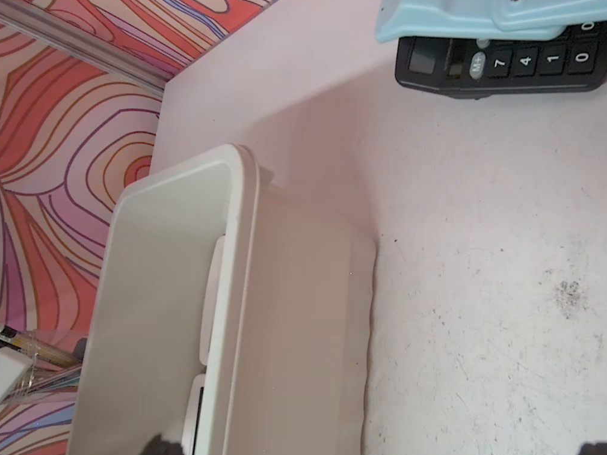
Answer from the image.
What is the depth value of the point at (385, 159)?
The depth is 35.8 cm.
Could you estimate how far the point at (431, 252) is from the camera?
I'd estimate 29.9 cm.
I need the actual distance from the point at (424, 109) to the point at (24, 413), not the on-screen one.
Somewhere around 74.9 cm.
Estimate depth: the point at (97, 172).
It's 81.0 cm away.
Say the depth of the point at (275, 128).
51.5 cm from the camera.
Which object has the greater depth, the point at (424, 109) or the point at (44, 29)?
The point at (44, 29) is further away.
